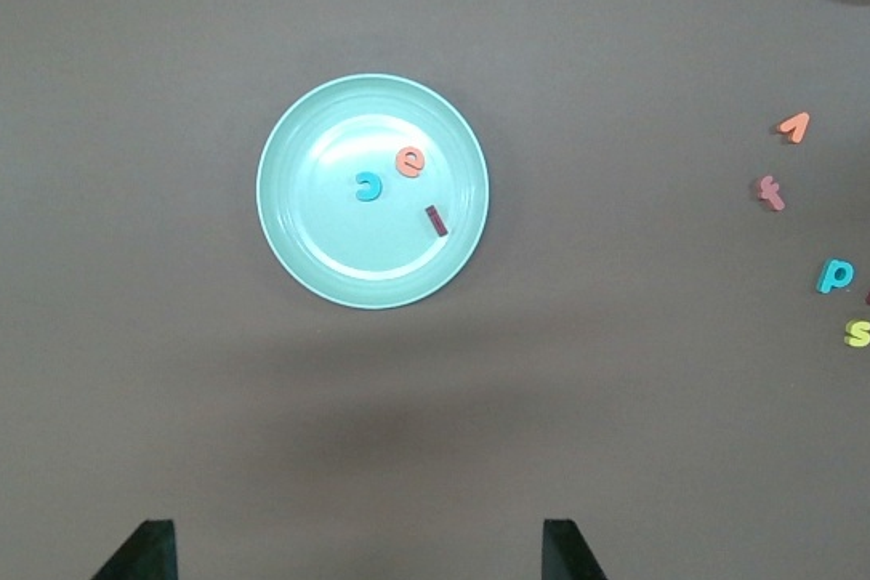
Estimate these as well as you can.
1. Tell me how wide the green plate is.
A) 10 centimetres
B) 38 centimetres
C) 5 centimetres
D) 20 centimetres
D) 20 centimetres
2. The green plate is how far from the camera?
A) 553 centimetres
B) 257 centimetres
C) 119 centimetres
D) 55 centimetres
D) 55 centimetres
